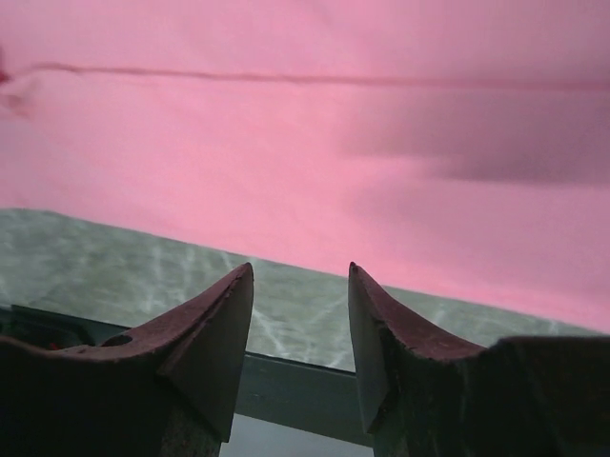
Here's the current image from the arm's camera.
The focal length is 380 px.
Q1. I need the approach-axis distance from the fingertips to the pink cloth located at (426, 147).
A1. Roughly 0.058 m.

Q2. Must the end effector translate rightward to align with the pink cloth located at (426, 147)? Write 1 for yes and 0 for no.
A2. 1

